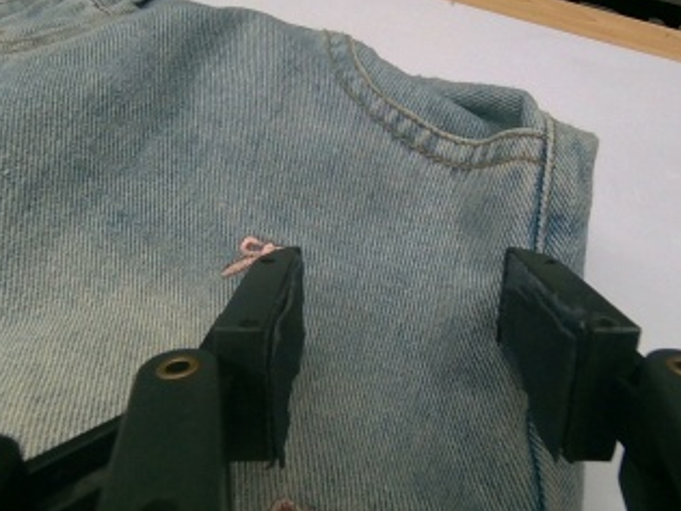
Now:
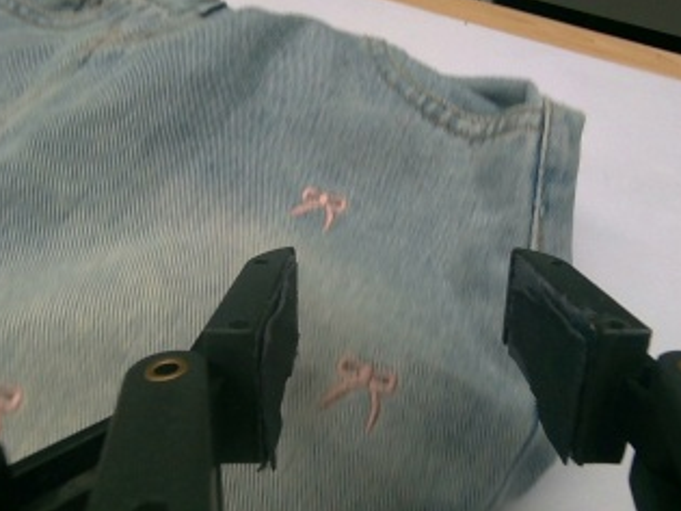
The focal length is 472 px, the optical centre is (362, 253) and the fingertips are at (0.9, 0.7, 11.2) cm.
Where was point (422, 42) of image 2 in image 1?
[398, 29]
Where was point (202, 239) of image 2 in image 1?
[105, 316]
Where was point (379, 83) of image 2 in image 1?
[338, 94]
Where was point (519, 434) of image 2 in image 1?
out of view
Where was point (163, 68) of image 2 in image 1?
[49, 88]
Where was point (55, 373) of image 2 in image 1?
out of view
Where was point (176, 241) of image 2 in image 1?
[69, 322]
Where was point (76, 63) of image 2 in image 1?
out of view
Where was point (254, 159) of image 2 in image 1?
[177, 202]
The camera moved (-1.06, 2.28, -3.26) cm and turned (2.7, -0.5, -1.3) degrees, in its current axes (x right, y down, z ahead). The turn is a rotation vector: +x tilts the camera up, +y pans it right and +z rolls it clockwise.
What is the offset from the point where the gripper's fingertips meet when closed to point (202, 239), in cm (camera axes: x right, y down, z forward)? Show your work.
Same point in image 1: (105, 316)
Lens distortion: small
Corrected for the turn = (105, 316) rotated by (-2.7, 0.5, 1.3) degrees = (107, 333)
Shift in x = 107 - 202 = -95 px
Pixels from centre = 107 - 362 = -255 px
Depth = (focal length · move right - pixels from centre · move ahead) / shift = (472 · (-1.06) - (-255) · (-3.26)) / (-95) = (-500.32 - 831.3) / (-95) = -1331.62 / (-95) = 14.0 cm
Right of the camera = (x - centre x) · depth / focal length = (202 - 362) · 14.0 / 472 = -4.7 cm
Down from the camera = (y - centre y) · depth / focal length = (239 - 253) · 14.0 / 472 = -0.4 cm
From the fingertips = (right, down, depth) - fingertips = (-4.7, -0.4, 14.0) - (0.9, 0.7, 11.2) = (-5.6, -1.1, 2.8) cm
Between the fingers? no
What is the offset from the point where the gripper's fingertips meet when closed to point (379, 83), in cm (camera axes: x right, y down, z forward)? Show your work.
Same point in image 1: (338, 94)
Lens distortion: small
Corrected for the turn = (338, 94) rotated by (-2.7, 0.5, 1.3) degrees = (346, 118)
Shift in y = 118 - 83 = 35 px
Pixels from centre = 118 - 253 = -135 px
Depth = (focal length · move down - pixels from centre · move ahead) / shift = (472 · 2.28 - (-135) · (-3.26)) / 35 = (1076.16 - 440.1) / 35 = 636.06 / 35 = 18.2 cm
Right of the camera = (x - centre x) · depth / focal length = (379 - 362) · 18.2 / 472 = 0.7 cm
Down from the camera = (y - centre y) · depth / focal length = (83 - 253) · 18.2 / 472 = -6.6 cm
From the fingertips = (right, down, depth) - fingertips = (0.7, -6.6, 18.2) - (0.9, 0.7, 11.2) = (-0.2, -7.3, 7.0) cm
Between the fingers? no
